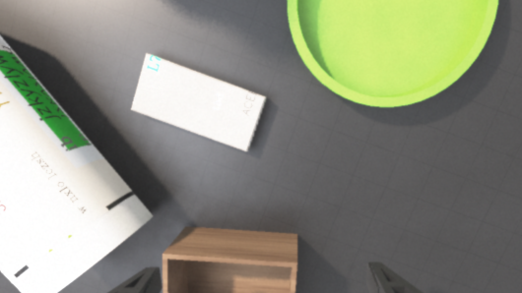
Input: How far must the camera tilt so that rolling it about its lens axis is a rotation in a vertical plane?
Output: 80°
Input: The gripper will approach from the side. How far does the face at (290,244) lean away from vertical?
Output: 0°
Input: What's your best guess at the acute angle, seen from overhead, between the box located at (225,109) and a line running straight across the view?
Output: 19°
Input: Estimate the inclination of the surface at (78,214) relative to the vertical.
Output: 45°
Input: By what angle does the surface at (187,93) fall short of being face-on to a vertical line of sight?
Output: 0°
